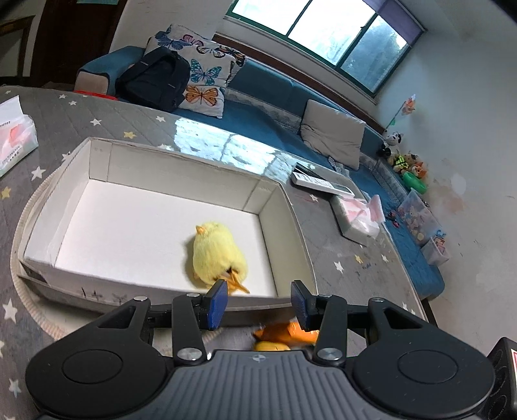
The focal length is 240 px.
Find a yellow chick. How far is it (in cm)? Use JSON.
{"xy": [218, 258], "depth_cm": 23.5}
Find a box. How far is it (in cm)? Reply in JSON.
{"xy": [422, 225], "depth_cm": 157.9}
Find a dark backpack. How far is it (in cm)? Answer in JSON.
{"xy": [157, 80], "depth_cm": 101.3}
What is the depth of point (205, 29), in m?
1.333
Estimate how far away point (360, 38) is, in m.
1.914
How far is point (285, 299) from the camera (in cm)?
21.4
